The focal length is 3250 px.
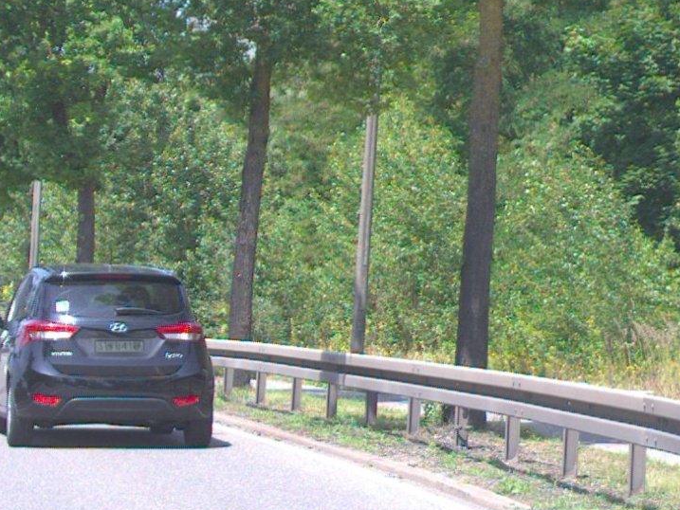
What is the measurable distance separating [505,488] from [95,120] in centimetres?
3235

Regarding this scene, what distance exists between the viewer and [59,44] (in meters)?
54.0

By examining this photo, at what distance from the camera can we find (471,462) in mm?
24287

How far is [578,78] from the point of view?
68.9 metres

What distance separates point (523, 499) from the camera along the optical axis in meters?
20.7

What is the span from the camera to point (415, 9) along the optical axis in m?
40.8

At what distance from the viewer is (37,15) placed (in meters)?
54.1

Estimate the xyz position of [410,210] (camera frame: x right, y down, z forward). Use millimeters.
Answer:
(1262, -786, 58693)

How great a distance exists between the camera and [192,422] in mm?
27342

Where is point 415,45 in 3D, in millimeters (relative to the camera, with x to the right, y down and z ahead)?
(913, -2509, 39297)

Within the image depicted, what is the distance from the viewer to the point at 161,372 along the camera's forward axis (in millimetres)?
27189

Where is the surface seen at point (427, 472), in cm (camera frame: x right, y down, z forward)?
(65, 160, 2404)

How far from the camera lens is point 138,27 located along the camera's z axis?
50106 millimetres
